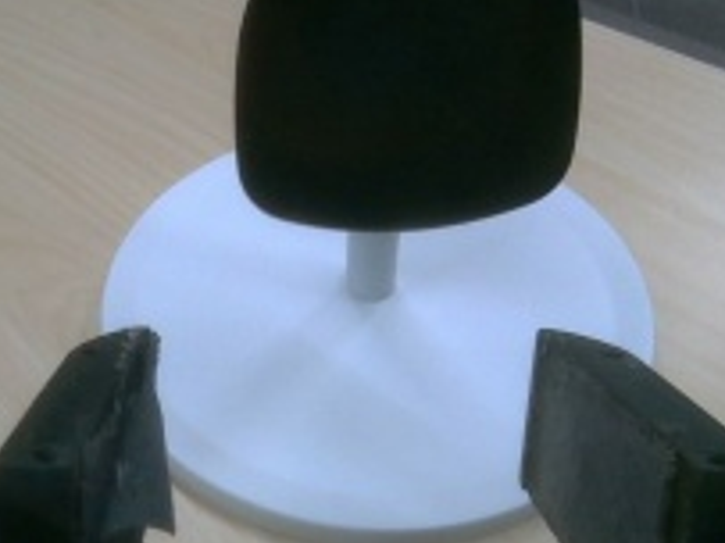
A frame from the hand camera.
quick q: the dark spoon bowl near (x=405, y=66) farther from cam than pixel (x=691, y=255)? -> No.
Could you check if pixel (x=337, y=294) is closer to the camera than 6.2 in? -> No.
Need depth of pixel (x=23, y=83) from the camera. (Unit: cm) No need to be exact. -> 42 cm.
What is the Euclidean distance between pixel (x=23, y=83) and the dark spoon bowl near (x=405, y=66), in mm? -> 314 mm.
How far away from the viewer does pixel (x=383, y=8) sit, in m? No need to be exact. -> 0.17 m.
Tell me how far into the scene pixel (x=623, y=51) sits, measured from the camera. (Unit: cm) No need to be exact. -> 46 cm.
